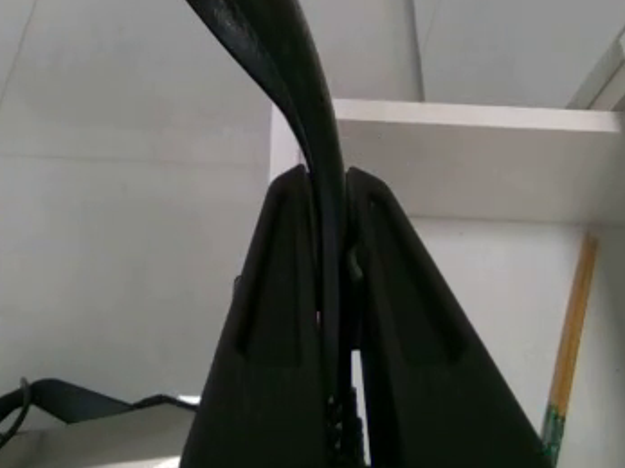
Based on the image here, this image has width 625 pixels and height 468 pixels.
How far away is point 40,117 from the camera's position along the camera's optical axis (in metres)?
1.00

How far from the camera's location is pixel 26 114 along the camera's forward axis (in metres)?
1.01

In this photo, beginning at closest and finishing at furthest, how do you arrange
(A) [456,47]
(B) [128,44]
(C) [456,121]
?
(C) [456,121] < (A) [456,47] < (B) [128,44]

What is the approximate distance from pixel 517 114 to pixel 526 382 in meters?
0.20

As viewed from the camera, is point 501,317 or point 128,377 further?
point 128,377

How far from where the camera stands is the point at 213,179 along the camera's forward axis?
916 millimetres

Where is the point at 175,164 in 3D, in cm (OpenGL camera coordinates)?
(-22.2, 11.3, -93.4)

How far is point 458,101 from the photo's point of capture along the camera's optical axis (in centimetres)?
77.4

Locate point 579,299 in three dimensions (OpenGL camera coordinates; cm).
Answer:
(21.0, -5.1, -46.9)

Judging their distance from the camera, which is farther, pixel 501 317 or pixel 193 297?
pixel 193 297

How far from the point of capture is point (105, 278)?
2.863 ft

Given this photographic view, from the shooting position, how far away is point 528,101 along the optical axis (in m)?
0.56

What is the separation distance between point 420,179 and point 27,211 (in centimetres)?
71.7

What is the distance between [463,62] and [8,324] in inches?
29.69

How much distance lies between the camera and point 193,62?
1.01 metres

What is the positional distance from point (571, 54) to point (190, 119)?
0.65 m

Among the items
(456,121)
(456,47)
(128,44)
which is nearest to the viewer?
(456,121)

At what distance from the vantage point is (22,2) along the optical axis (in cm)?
111.6

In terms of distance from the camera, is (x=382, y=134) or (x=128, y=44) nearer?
(x=382, y=134)

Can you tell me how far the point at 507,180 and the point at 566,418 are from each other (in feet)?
0.60

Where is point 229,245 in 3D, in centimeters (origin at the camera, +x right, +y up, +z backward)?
(-12.4, -1.7, -87.1)

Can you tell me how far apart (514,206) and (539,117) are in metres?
0.10

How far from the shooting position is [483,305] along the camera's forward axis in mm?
470
